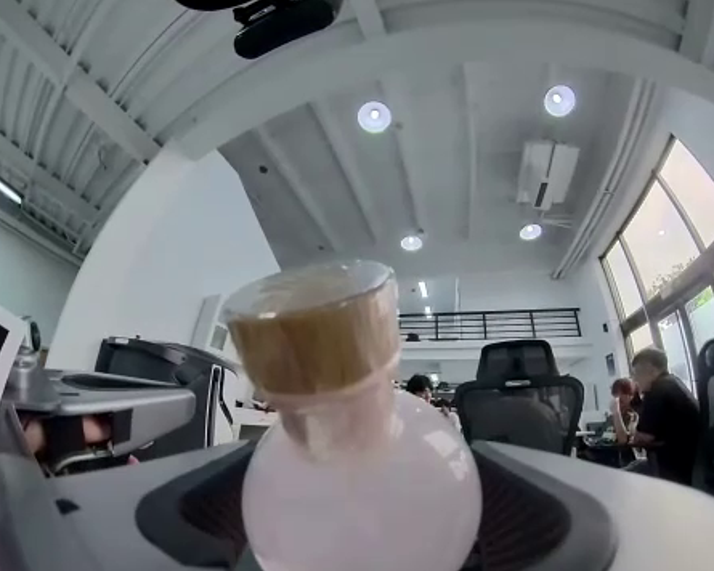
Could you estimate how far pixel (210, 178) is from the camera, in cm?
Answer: about 257.7 cm
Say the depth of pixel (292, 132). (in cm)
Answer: about 476.4 cm
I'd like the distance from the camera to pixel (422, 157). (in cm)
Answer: about 497.8 cm
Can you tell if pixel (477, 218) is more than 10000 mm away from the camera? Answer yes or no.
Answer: no
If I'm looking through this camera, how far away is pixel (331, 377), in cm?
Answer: about 4.7 cm
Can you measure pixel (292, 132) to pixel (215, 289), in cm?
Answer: about 395.1 cm
